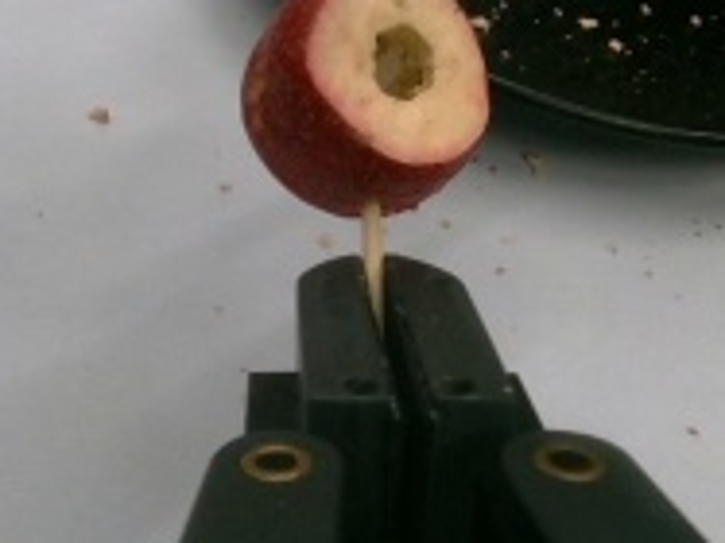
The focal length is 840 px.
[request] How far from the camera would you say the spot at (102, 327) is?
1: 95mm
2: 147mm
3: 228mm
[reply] 2
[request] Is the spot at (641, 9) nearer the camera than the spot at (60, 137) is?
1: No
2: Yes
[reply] 1
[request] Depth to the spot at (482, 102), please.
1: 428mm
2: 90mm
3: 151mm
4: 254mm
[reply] 2
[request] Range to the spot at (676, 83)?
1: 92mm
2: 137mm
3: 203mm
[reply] 3
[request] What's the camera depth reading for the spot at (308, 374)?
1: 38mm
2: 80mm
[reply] 2
